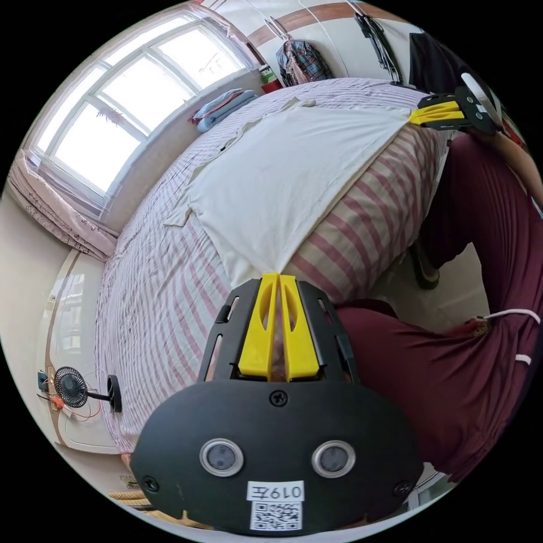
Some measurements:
Q1. Please report the distance between the lens and pixel (378, 378). Measure in centimeters. Reply in plain English.
A1. The depth is 10.2 centimetres.

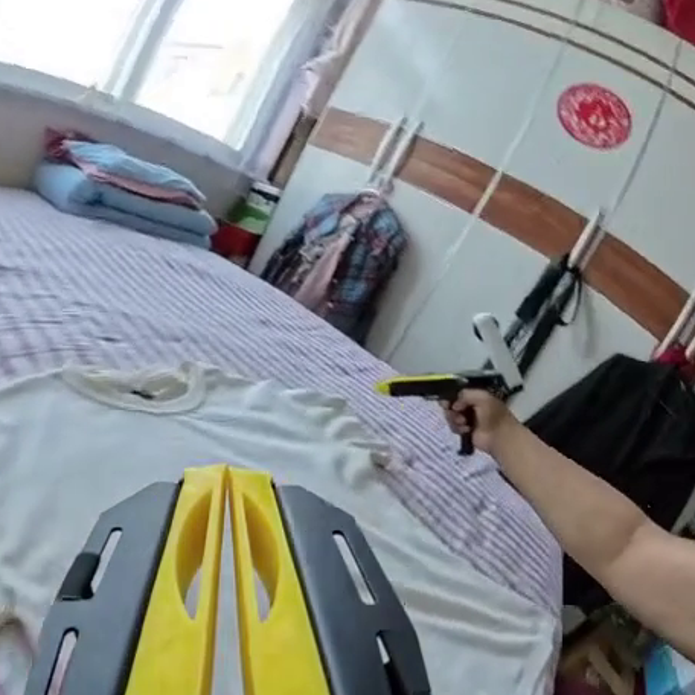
Q2. Please report the distance between the lens and pixel (293, 95). Measure in centimeters. Reply in plain English.
A2. The depth is 226.8 centimetres.

